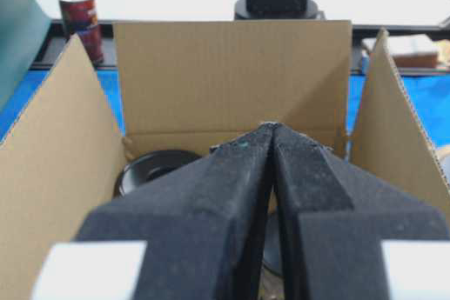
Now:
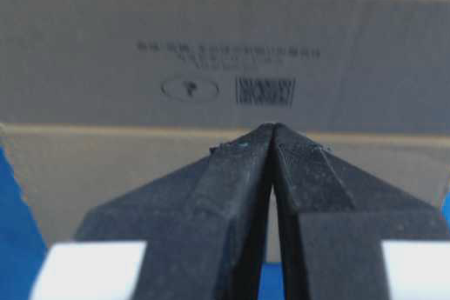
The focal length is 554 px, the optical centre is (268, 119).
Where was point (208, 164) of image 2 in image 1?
on the gripper
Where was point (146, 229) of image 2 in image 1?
on the gripper
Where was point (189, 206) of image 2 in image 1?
on the gripper
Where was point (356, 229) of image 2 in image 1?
on the gripper
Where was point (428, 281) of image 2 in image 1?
on the gripper
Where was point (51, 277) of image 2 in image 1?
on the gripper
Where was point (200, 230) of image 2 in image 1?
on the gripper
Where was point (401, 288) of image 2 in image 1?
on the gripper
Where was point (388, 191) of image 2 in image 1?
on the gripper
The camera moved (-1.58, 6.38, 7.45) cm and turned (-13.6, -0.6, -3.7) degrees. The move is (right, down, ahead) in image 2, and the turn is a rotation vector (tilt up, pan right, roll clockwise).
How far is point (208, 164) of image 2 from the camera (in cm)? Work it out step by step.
Same point in image 1: it moves with the camera, so can't triangulate
Depth by eye ≈ 10.7 cm
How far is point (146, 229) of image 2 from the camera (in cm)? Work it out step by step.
Same point in image 1: it moves with the camera, so can't triangulate
Depth by eye ≈ 7.4 cm
